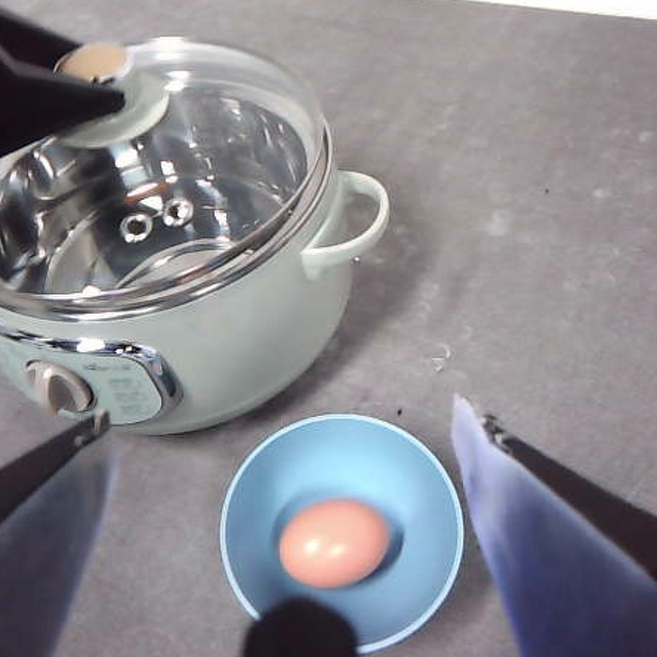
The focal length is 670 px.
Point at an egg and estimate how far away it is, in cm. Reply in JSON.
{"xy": [333, 543], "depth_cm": 34.1}
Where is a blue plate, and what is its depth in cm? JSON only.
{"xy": [419, 515], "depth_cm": 36.2}
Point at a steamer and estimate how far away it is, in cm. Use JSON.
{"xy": [249, 330], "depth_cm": 36.4}
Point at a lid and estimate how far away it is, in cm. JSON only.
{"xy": [203, 139], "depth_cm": 46.8}
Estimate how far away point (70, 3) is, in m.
0.89
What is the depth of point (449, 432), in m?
0.42
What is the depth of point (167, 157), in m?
0.47
